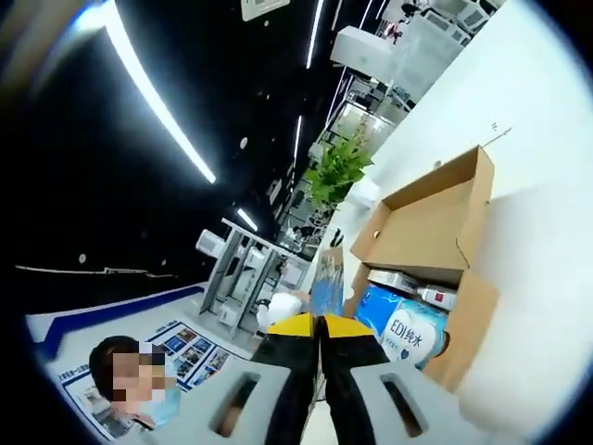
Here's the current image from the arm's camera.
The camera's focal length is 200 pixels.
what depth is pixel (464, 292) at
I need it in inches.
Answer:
Its depth is about 5.3 in.
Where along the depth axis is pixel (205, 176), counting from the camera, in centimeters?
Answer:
The camera is 245.0 cm from pixel (205, 176).
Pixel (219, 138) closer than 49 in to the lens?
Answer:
Nope
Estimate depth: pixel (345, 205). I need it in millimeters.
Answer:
1594 mm from the camera.
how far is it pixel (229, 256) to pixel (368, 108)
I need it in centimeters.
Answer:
Approximately 495.2 cm.
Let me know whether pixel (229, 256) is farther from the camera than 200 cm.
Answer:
Yep
